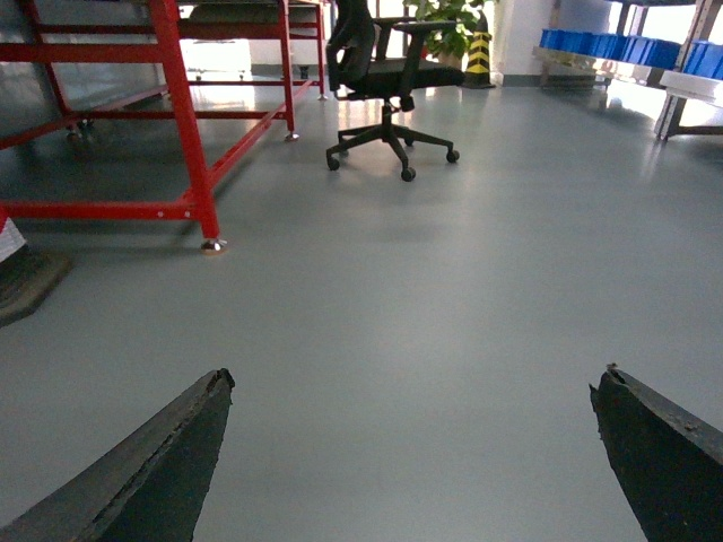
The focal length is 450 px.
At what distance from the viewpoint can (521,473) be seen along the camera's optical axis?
2.427 feet

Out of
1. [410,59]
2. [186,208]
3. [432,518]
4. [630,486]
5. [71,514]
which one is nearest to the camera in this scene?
[71,514]

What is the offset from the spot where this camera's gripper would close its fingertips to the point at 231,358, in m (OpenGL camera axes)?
(-0.306, -0.146, -0.879)

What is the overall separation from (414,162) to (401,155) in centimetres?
25.1

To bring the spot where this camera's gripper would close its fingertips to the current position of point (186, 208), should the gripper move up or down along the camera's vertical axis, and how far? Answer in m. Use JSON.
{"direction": "up", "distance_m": 0.237}

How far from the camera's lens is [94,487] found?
0.222 ft

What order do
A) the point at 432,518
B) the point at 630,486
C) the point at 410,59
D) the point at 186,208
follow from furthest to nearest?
the point at 410,59
the point at 186,208
the point at 432,518
the point at 630,486

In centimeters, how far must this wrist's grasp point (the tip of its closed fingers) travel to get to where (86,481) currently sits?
6.2

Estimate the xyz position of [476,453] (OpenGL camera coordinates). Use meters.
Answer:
(0.186, -0.297, -0.773)

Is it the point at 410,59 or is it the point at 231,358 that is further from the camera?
the point at 410,59

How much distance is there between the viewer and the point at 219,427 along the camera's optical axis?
0.10 m

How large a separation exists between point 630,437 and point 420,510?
687 mm

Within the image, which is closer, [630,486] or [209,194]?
[630,486]

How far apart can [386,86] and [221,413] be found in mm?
1963

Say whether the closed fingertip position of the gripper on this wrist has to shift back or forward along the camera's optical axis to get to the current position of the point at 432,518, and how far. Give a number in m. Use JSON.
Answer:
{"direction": "forward", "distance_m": 0.577}

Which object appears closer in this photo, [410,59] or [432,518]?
[432,518]

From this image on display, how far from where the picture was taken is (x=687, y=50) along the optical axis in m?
2.29

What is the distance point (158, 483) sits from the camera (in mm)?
75

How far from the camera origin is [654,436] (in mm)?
79

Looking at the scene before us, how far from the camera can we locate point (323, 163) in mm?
2188

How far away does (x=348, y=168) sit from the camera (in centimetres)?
209.9

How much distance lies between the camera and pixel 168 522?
0.08 meters

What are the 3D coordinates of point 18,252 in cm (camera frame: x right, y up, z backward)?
(-95.6, 7.9, -123.2)

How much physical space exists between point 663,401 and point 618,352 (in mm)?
1042

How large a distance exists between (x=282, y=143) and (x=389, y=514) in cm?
217.3

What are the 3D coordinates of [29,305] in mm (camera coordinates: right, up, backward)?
(-841, -61, -1119)
